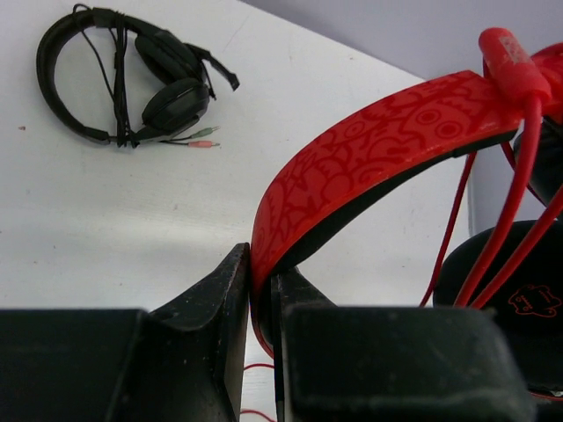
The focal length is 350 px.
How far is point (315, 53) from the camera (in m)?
0.607
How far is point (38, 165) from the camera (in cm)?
40.2
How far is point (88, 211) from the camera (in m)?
0.419
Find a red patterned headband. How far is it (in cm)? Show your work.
Pixel: (369, 149)
Opposite edges: (252, 281), (497, 62)
Size in pixels = sqrt((497 - 252)**2 + (281 - 62)**2) = 329 px
True size ~ 8.9 cm
Distance = focal length * true size / size in pixels = 350 * 8.9 / 329 = 9.5 cm
